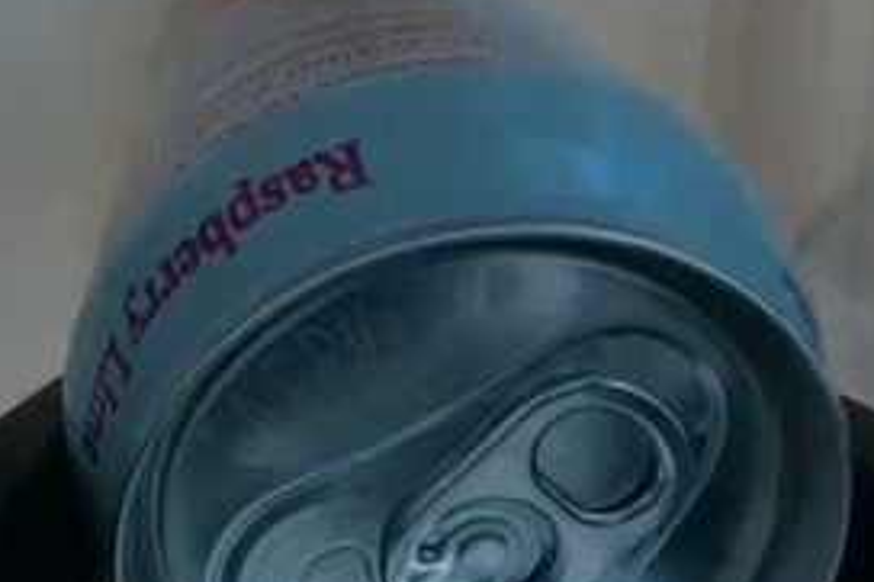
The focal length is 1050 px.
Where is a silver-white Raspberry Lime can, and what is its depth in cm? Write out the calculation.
Position in the image: (445, 422)
Edges: (95, 281), (849, 509)
Apparent span = √((849 − 95)² + (509 − 281)²) = 788 px
Real span ≈ 6.1 cm
Depth = focal length × real span / apparent span = 1050 × 6.1 / 788 = 8.1 cm
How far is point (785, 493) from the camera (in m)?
0.085
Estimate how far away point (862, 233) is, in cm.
28.9
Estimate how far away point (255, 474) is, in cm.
7.8
